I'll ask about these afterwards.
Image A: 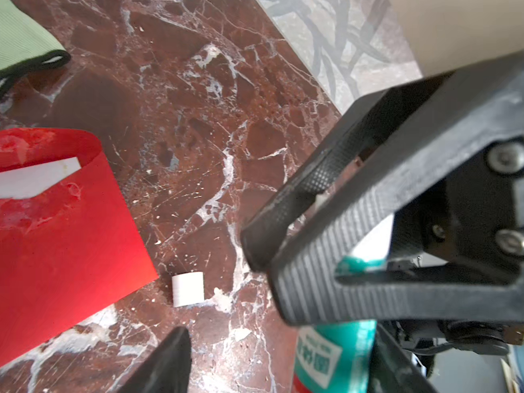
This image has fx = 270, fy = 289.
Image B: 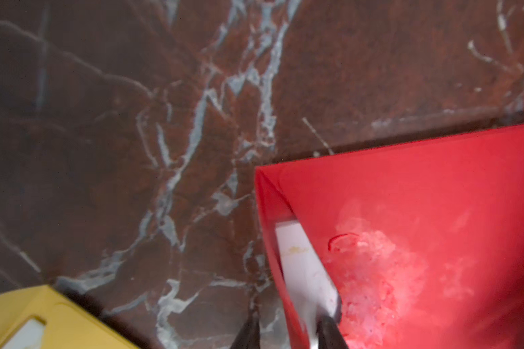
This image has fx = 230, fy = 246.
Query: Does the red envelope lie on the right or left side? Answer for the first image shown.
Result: left
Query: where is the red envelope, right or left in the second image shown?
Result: right
